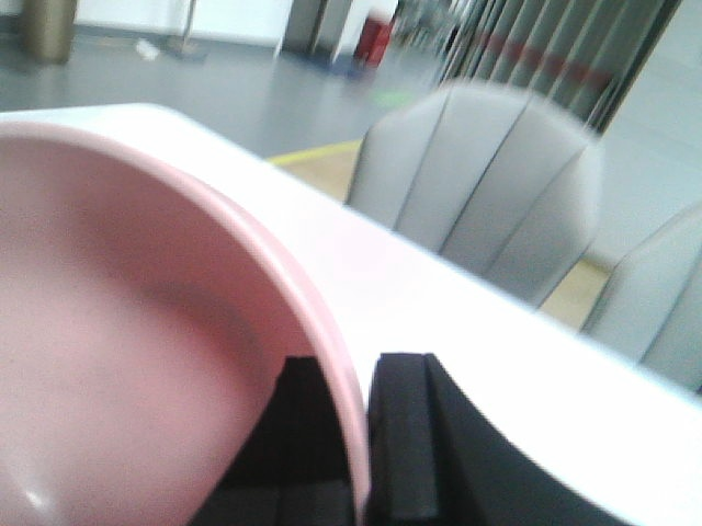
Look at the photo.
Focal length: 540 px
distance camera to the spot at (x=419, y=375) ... 11 centimeters
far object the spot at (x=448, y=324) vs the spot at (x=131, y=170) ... the spot at (x=448, y=324)
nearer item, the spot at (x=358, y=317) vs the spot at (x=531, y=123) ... the spot at (x=358, y=317)
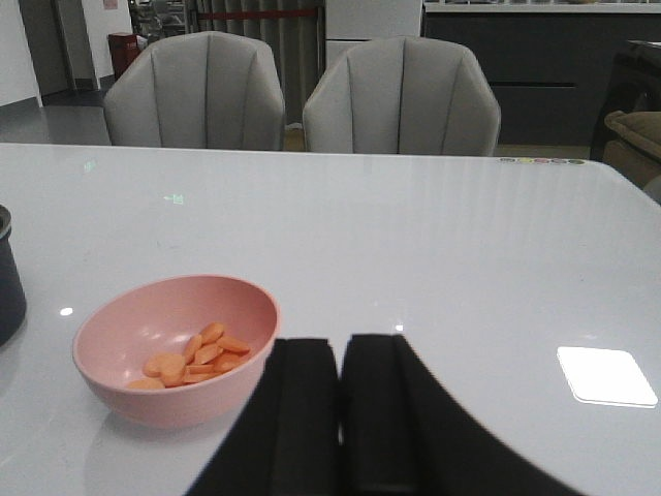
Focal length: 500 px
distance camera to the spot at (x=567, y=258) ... 54 centimeters
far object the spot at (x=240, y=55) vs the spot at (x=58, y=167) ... the spot at (x=240, y=55)
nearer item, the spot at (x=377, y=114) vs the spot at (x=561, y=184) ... the spot at (x=561, y=184)
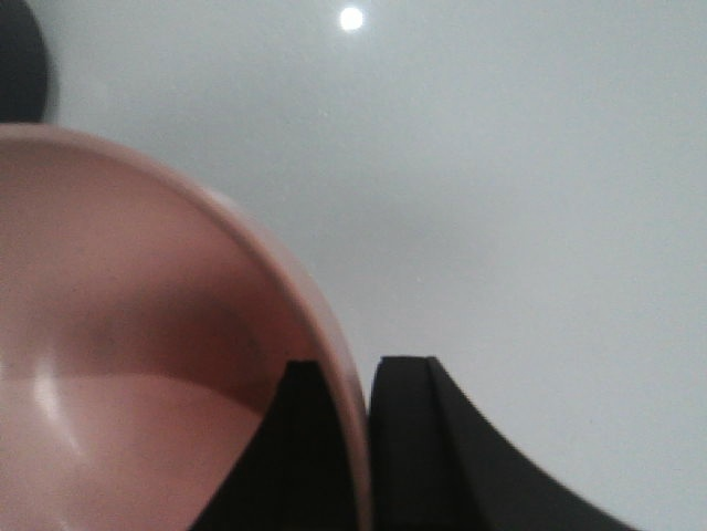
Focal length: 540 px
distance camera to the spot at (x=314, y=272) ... 28 centimeters
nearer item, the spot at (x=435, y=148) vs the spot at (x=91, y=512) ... the spot at (x=91, y=512)
